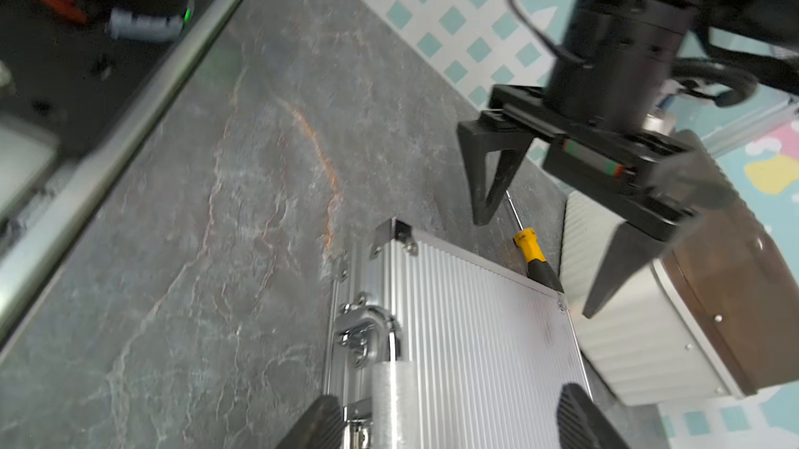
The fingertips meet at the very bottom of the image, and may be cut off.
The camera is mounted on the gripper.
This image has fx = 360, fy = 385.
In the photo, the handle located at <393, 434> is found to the left of the gripper.
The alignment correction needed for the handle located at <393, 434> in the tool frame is 2 centimeters to the left and 5 centimeters down.
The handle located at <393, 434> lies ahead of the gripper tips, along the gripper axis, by 3 centimeters.
